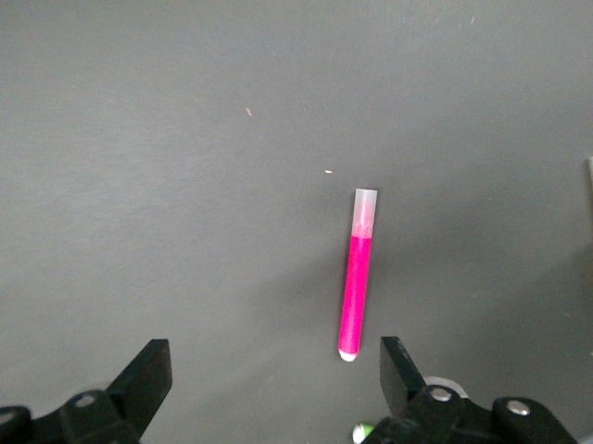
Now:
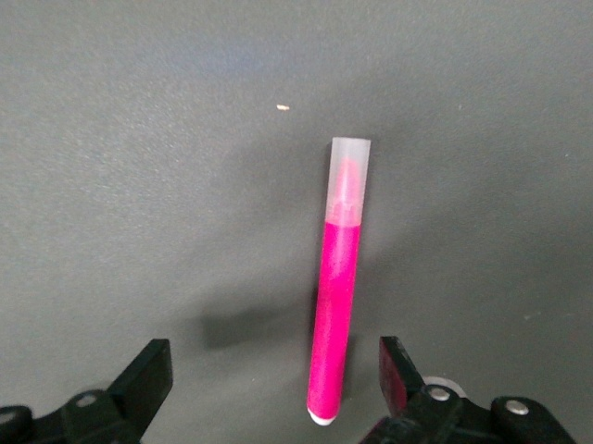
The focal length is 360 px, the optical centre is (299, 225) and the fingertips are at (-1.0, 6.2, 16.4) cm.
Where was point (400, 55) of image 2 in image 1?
[397, 140]
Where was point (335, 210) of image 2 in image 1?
[357, 229]
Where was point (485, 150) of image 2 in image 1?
[451, 195]
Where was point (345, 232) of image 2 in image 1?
[363, 241]
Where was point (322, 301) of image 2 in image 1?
[349, 280]
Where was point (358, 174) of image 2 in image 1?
[370, 209]
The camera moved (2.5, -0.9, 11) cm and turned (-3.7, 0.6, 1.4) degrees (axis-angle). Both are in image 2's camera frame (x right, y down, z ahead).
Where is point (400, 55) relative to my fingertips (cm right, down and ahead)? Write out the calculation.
Match in image 1: (397, 140)
Lens distortion: small
With the camera's turn undone = (397, 140) rotated by (3.7, -0.6, -1.4) degrees = (392, 113)
Parallax in y = 113 - 55 = 58 px
Pixels from centre = 113 - 225 = -112 px
Depth = (focal length * move down - pixels from centre * move ahead) / parallax = (360 * (-0.9) - (-112) * 11) / 58 = (-324 - (-1232)) / 58 = 908 / 58 = 15.7 cm
Right of the camera = (x - centre x) * depth / focal length = (400 - 299) * 15.7 / 360 = 4.4 cm
Down from the camera = (y - centre y) * depth / focal length = (55 - 225) * 15.7 / 360 = -7.4 cm
Offset = (right, down, depth) - fingertips = (4.4, -7.4, 15.7) - (-1.0, 6.2, 16.4) = (5.4, -13.6, -0.7) cm
Between the fingers? no
